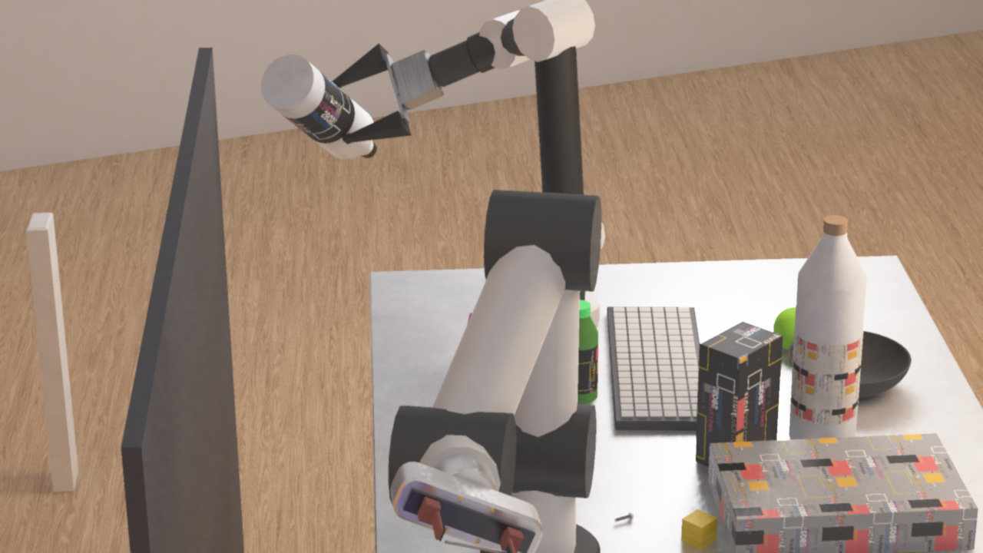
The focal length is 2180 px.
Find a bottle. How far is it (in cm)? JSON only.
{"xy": [828, 338], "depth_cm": 278.1}
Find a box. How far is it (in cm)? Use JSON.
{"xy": [842, 495], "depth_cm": 263.4}
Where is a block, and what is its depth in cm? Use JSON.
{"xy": [699, 529], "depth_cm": 262.4}
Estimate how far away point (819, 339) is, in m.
2.785
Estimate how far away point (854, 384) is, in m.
2.824
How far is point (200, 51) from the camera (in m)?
3.202
